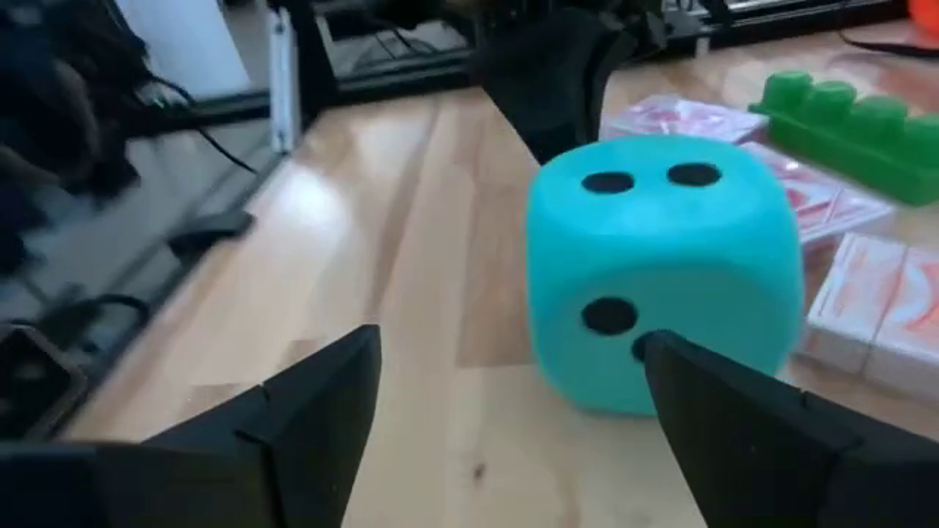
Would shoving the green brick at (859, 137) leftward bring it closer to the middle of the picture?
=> Yes.
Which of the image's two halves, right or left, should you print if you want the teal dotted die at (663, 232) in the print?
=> Right.
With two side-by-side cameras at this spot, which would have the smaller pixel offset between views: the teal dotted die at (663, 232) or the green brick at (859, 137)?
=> The green brick.
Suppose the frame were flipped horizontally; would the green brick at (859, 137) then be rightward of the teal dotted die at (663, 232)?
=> No.
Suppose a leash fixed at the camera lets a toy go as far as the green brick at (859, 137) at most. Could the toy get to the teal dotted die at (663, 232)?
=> Yes.
